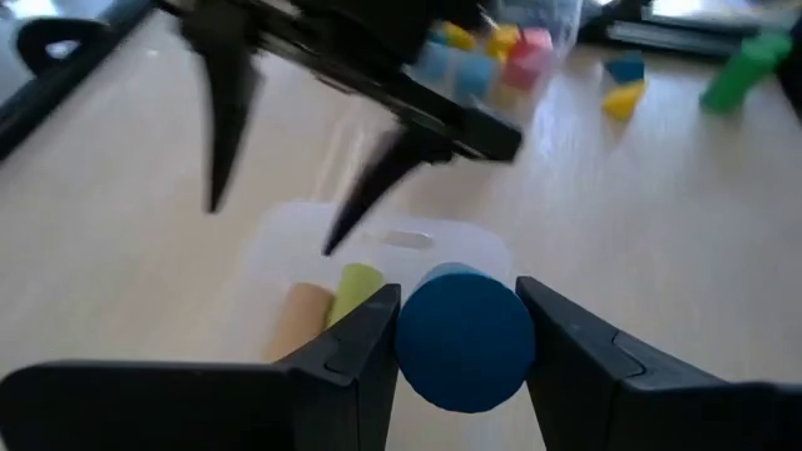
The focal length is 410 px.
Q: What's the actual width across the blue cylinder seen at x=464, y=327?
A: 3 centimetres.
Q: i need the depth for the yellow block seen at x=619, y=104
A: 40 centimetres.
